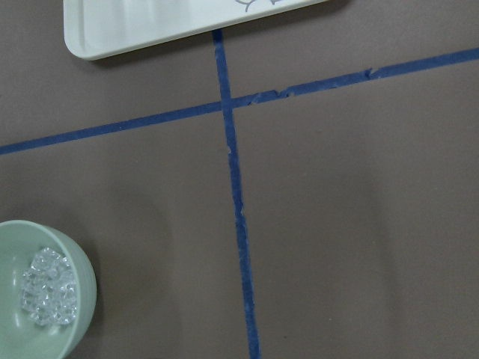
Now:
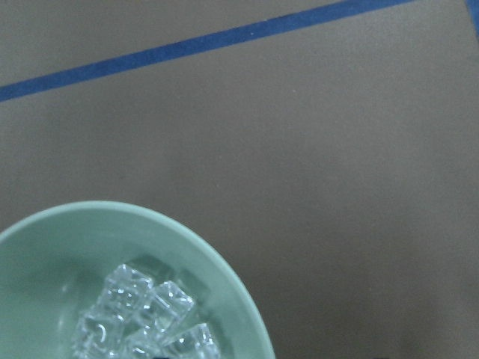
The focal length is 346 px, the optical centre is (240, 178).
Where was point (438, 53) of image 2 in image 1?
[205, 146]
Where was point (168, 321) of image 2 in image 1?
[62, 275]
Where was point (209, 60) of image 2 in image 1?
[98, 141]
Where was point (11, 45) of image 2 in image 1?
[2, 124]
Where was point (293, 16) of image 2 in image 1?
[139, 120]
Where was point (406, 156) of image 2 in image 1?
[183, 200]
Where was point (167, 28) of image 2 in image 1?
[79, 121]
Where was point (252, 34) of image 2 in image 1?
[119, 128]
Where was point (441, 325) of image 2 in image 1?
[187, 285]
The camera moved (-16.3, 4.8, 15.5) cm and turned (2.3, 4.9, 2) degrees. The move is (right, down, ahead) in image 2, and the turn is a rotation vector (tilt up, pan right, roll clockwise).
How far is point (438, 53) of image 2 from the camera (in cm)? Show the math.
Same point in image 1: (205, 146)
Lens distortion: small
Without the rotation = (205, 146) rotated by (-2.3, -4.9, -2) degrees = (174, 161)
Parallax in x = 174 - 438 = -264 px
Pixels from centre = 174 - 240 = -66 px
Depth = (focal length * move right - pixels from centre * move ahead) / parallax = (346 * (-16.3) - (-66) * 15.5) / (-264) = (-5639.8 - (-1023)) / (-264) = -4616.8 / (-264) = 17.5 cm
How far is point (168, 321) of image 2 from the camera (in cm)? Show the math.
Same point in image 1: (62, 275)
Lens distortion: small
Without the rotation = (62, 275) rotated by (-2.3, -4.9, -2) degrees = (24, 303)
Parallax in x = 24 - 168 = -144 px
Pixels from centre = 24 - 240 = -216 px
Depth = (focal length * move right - pixels from centre * move ahead) / parallax = (346 * (-16.3) - (-216) * 15.5) / (-144) = (-5639.8 - (-3348)) / (-144) = -2291.8 / (-144) = 15.9 cm
